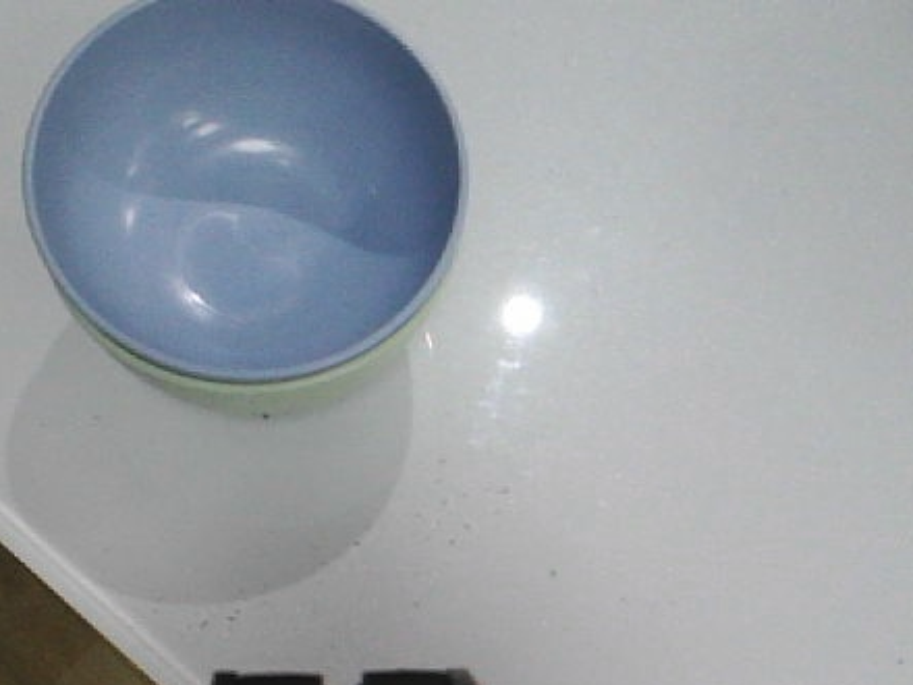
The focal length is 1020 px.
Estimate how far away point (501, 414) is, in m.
0.362
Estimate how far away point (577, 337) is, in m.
0.374
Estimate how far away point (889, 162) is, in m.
0.404
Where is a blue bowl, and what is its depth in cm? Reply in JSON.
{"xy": [243, 165], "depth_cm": 37.5}
